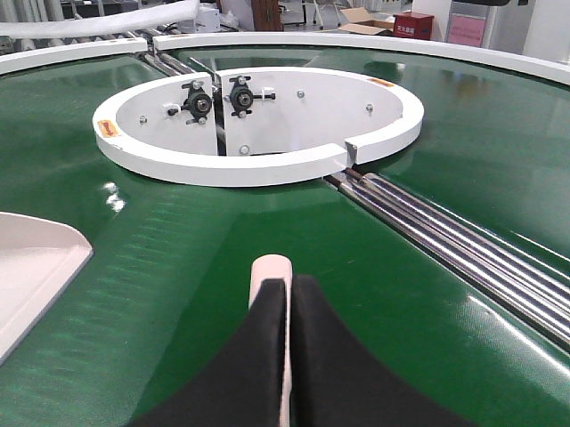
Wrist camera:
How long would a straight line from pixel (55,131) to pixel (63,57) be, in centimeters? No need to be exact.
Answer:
about 60 cm
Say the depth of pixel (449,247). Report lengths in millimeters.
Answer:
about 531 mm
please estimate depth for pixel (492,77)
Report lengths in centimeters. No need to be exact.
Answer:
about 121 cm
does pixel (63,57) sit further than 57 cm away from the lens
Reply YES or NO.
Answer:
YES
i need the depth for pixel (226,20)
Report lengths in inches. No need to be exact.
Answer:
about 82 in
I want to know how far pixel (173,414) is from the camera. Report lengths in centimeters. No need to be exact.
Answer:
about 6 cm
